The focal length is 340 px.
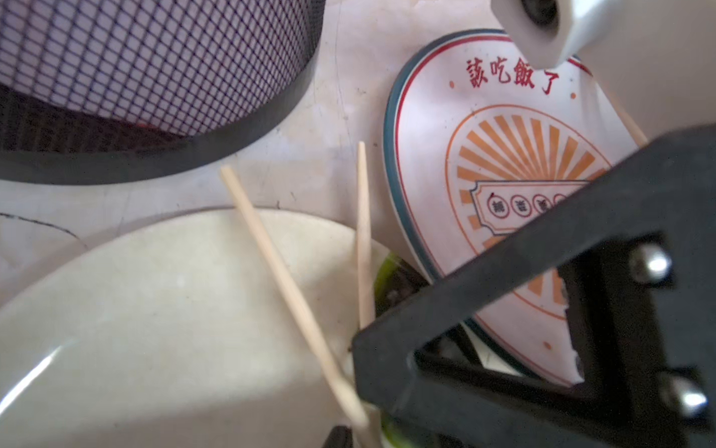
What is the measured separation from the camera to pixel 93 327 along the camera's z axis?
4.03 inches

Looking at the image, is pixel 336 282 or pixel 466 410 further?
pixel 336 282

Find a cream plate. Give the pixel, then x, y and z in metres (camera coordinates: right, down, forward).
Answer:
(113, 342), at (-0.071, 0.033, 0.104)

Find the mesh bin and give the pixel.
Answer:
(113, 29)

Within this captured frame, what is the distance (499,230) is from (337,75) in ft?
0.375

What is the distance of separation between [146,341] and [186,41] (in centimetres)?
8.5

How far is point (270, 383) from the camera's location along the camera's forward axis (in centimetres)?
11.0

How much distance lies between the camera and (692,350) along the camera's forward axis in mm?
49

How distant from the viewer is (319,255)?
0.125 meters

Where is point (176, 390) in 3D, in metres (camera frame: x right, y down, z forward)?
(-0.054, 0.047, 0.104)

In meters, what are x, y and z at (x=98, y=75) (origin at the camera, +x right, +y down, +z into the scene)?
(-0.074, -0.039, 0.108)

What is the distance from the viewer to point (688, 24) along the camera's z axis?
0.237 ft

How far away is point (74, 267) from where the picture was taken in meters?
0.101

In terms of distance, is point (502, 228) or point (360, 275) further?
point (502, 228)

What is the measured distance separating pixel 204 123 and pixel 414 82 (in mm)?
94

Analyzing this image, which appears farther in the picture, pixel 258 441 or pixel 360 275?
pixel 360 275

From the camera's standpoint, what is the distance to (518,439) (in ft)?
0.198

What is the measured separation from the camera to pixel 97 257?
0.339 feet

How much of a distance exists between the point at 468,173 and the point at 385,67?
7.8cm

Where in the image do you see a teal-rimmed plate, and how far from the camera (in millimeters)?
(425, 123), 170 millimeters
